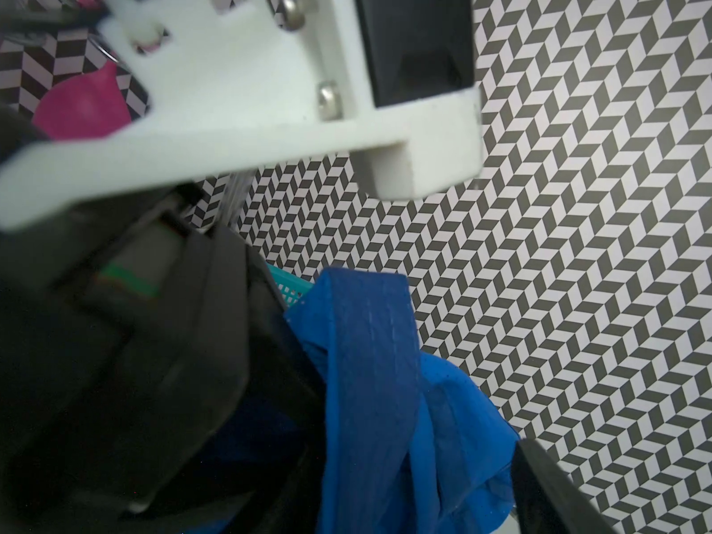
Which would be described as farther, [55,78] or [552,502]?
[55,78]

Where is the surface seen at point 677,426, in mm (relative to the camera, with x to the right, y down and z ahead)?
(456, 211, 357)

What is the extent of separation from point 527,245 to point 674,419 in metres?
0.306

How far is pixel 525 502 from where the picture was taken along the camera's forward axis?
84 mm

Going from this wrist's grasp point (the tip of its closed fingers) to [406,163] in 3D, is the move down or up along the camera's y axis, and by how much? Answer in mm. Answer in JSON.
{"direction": "up", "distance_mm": 78}

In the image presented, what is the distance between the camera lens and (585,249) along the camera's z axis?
39.4cm

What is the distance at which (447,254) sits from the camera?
50.5 cm

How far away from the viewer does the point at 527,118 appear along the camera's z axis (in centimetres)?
41.5

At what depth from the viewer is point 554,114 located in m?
0.397

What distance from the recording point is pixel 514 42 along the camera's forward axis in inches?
16.36

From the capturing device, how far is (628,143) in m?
0.356

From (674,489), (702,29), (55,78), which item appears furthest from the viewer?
(55,78)

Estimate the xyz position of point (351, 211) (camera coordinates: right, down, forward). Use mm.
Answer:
(-1, -101, 594)

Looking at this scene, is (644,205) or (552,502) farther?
(644,205)

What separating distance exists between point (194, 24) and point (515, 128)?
0.476m

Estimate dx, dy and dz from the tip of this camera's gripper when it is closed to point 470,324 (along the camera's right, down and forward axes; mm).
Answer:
(190, 40, 406)

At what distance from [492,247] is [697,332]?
285mm

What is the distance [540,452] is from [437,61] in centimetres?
10.9

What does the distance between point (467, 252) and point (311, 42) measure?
1.519ft

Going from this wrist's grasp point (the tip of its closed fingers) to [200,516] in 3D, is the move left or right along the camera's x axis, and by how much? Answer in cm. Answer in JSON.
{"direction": "left", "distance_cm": 5.3}

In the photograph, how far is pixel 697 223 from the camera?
1.069 feet

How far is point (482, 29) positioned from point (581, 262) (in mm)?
358

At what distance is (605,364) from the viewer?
0.395m

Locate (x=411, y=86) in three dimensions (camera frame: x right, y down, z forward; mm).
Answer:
(14, -39, 70)

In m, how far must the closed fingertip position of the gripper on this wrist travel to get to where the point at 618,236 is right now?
0.460

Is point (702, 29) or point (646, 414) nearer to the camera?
point (702, 29)

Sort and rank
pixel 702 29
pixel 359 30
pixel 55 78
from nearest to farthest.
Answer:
1. pixel 359 30
2. pixel 702 29
3. pixel 55 78
